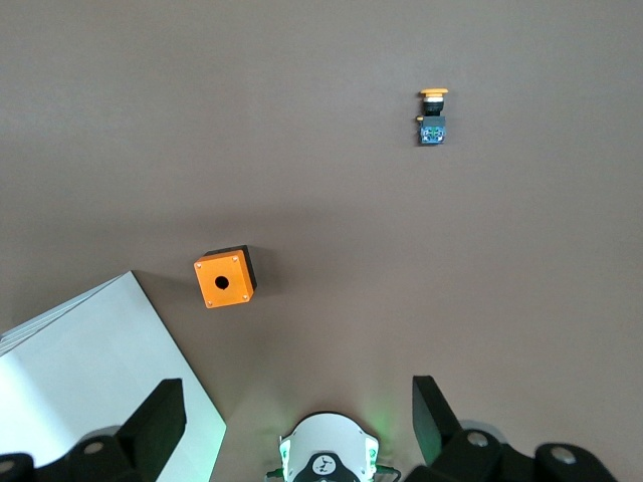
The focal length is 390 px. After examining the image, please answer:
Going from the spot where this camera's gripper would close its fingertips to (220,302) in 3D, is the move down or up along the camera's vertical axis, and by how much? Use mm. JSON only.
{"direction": "down", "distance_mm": 35}

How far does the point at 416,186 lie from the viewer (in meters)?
0.611

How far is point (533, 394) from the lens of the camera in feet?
2.306

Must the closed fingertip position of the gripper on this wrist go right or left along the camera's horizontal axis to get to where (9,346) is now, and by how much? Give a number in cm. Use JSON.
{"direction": "left", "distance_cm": 33.8}

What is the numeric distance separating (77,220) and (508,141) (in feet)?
2.322

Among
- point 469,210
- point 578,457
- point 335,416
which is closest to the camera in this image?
point 578,457

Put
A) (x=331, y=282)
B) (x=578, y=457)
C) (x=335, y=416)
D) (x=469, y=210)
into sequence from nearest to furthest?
(x=578, y=457) → (x=469, y=210) → (x=331, y=282) → (x=335, y=416)

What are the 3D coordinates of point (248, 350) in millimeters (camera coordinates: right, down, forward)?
(-137, 197, 704)

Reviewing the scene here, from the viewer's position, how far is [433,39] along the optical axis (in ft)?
1.816

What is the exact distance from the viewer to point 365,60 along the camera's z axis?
56.5 cm

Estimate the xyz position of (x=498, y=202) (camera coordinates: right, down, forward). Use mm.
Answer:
(276, -64, 612)

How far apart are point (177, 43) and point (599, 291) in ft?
2.552

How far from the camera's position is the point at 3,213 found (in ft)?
2.136

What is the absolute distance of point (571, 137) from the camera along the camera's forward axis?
580 mm

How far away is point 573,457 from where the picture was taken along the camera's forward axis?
0.304ft

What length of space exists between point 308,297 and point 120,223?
34.1 centimetres

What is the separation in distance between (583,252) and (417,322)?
291 mm

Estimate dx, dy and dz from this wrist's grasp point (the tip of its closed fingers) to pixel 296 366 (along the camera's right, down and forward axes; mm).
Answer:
(-39, 165, 544)

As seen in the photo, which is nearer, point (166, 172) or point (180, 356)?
point (166, 172)

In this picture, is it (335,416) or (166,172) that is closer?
(166,172)

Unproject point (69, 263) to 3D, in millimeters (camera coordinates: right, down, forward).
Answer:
(-443, 37, 672)

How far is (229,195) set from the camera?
0.628 metres

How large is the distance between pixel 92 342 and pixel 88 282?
20.4 centimetres

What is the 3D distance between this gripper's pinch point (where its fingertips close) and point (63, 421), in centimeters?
40.8

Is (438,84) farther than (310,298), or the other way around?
(310,298)

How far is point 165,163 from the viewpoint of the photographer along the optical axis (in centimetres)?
61.8

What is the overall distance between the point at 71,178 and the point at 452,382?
2.438ft
